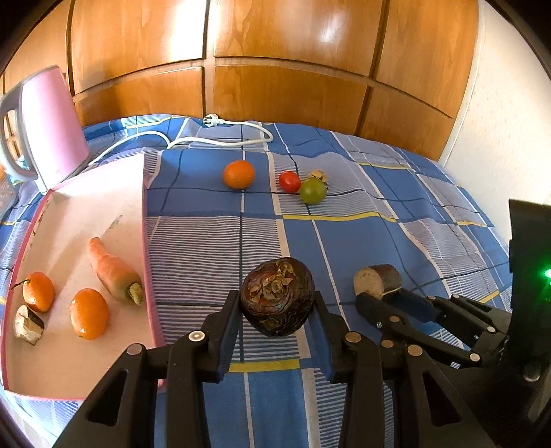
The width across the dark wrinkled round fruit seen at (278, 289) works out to 38 millimeters.
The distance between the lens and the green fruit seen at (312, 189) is 238 millimeters.
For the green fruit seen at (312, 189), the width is 32 millimeters.
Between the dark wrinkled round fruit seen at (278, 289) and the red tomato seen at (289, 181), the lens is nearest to the dark wrinkled round fruit.
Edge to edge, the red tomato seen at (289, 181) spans 27 millimeters.
